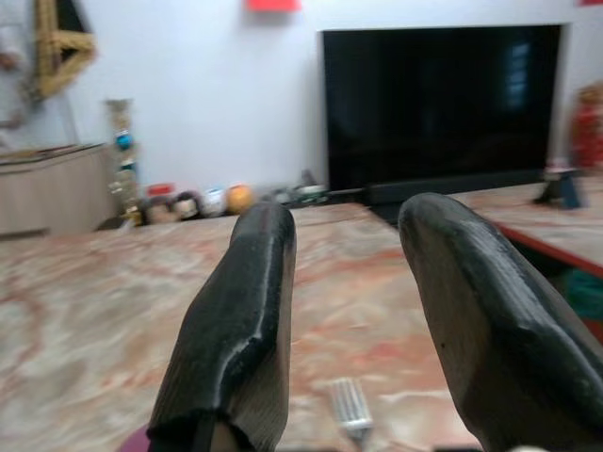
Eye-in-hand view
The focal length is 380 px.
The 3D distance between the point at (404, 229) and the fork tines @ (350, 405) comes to 11 inches.
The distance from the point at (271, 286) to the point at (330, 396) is 13 inches.
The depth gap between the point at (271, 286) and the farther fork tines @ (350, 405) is 11 inches.
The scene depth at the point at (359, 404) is 13 inches.
